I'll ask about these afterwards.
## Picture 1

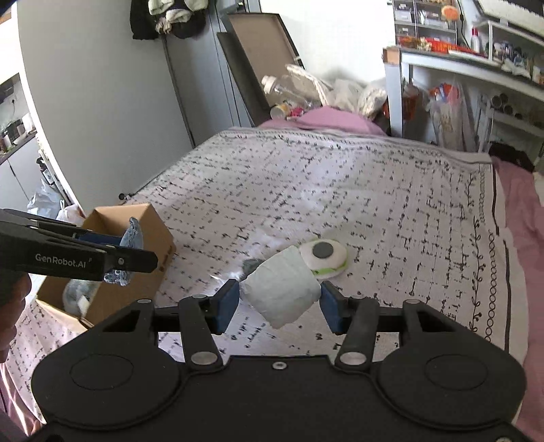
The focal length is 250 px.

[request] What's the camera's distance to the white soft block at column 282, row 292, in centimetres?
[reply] 14 cm
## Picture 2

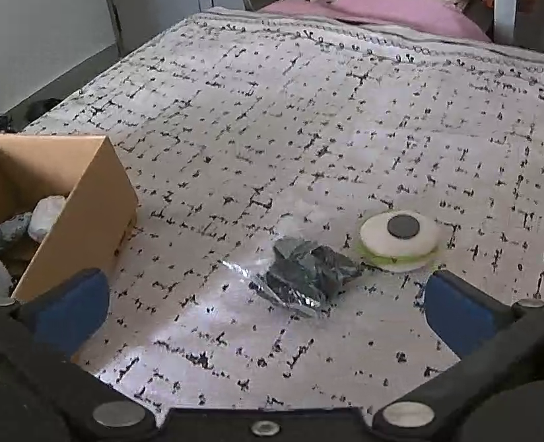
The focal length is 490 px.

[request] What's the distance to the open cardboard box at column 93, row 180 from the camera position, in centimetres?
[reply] 37 cm
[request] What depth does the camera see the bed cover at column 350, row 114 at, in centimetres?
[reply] 55 cm
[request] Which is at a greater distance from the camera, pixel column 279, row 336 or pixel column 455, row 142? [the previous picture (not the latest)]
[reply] pixel column 455, row 142
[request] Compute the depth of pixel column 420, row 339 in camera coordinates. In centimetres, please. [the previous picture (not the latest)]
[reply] 6 cm
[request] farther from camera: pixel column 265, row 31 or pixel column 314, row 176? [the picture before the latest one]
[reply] pixel column 265, row 31
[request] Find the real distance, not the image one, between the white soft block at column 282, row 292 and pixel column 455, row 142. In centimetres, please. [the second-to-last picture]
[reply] 90 cm
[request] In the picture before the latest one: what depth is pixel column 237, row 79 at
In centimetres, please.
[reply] 79 cm
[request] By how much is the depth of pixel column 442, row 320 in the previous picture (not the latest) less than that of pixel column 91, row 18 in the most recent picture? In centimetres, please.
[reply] 159 cm
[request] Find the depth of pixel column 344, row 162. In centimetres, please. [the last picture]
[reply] 48 cm
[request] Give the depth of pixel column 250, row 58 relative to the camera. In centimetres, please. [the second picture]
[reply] 66 cm
